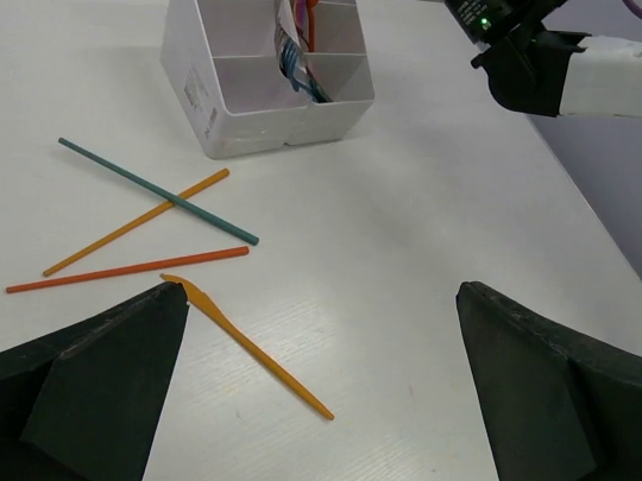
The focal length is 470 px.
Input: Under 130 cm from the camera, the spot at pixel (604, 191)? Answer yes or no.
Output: yes
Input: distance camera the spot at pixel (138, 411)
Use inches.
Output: 5 in
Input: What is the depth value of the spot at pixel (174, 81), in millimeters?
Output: 478 mm
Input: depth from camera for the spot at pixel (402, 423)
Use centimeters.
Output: 42 cm
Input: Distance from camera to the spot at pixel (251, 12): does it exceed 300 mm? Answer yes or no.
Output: yes
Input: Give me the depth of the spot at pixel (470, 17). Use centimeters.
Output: 39 cm
